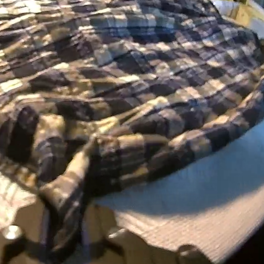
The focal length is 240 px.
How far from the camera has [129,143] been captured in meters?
0.140

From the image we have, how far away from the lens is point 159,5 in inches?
12.70

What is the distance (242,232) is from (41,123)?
0.151 metres

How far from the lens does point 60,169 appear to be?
0.115 metres

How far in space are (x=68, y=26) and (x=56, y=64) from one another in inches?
2.00

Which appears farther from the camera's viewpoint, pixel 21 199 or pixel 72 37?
pixel 72 37

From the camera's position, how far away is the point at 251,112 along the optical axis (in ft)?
0.681

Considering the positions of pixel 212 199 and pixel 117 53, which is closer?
pixel 212 199

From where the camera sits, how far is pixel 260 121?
24.0 cm

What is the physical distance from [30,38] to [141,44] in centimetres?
12.1

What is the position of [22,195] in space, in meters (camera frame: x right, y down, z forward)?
(-0.058, 0.035, 0.115)

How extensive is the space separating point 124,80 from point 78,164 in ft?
0.363

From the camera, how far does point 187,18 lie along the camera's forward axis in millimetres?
337

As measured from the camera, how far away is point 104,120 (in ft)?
0.538

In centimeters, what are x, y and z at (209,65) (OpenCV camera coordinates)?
(9.8, -7.7, 26.9)

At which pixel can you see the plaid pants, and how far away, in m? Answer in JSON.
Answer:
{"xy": [102, 66], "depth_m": 0.216}

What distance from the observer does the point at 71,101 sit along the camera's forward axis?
15.8cm

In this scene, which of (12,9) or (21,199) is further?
(12,9)

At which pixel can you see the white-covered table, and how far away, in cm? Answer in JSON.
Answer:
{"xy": [198, 212], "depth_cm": 14.4}
